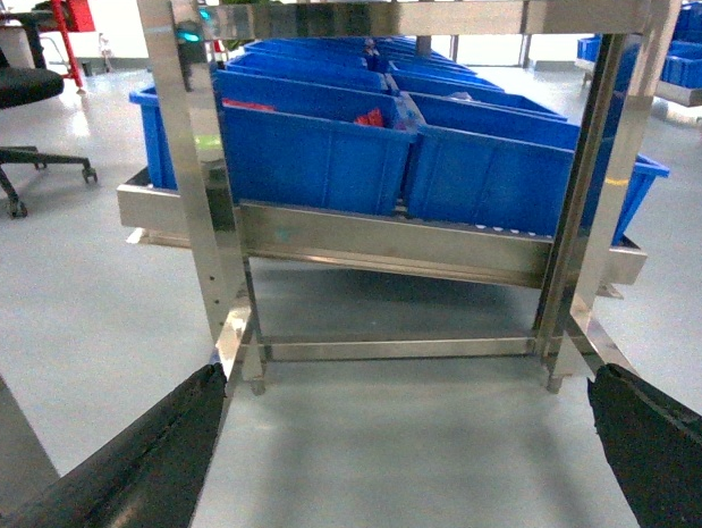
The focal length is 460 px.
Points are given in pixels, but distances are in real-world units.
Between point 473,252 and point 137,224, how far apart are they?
2.009 feet

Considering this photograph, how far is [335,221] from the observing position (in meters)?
0.81

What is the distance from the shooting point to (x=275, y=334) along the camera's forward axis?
3.361 feet

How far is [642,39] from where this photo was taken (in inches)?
22.27

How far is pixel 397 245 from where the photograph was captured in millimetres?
837

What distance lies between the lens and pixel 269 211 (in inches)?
31.42

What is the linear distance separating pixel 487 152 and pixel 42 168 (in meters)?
2.07

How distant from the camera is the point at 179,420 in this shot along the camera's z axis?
82 mm

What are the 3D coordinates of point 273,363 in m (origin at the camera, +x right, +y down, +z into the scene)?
(-0.159, 0.209, 0.942)

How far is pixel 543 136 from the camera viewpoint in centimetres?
111.8

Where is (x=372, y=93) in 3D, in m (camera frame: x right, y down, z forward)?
(0.051, -0.393, 1.053)

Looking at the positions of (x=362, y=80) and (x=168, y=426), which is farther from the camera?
(x=362, y=80)

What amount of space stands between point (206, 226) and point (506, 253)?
539mm

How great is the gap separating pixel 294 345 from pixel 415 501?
360 mm

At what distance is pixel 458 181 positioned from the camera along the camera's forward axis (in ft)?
2.73

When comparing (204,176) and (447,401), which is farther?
(447,401)

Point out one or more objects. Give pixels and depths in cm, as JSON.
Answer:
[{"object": "steel rack", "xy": [378, 235], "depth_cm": 82.4}]

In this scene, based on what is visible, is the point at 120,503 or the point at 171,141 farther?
the point at 171,141
